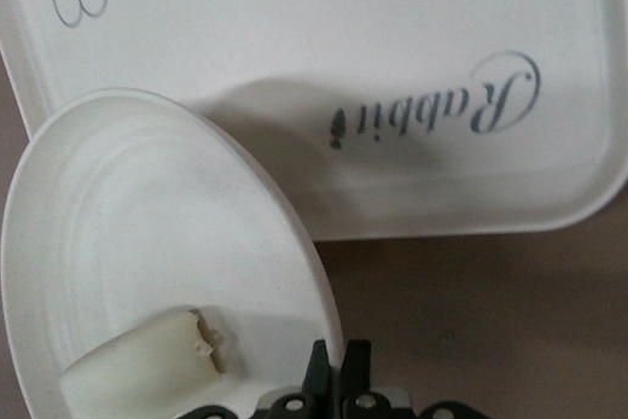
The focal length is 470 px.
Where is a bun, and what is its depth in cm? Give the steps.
Pixel: (141, 368)
Endpoints: (71, 417), (209, 342)
Apparent span = √((209 - 71)² + (417 - 342)²) = 157 px
True span ≈ 6.2 cm
Distance from the camera = focal length · true span / apparent span = 470 · 6.2 / 157 = 18.6 cm
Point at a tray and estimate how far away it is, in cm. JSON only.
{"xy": [382, 50], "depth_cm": 18.2}
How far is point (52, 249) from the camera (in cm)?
21.7
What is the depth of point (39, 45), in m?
0.26
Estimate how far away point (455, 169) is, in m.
0.18
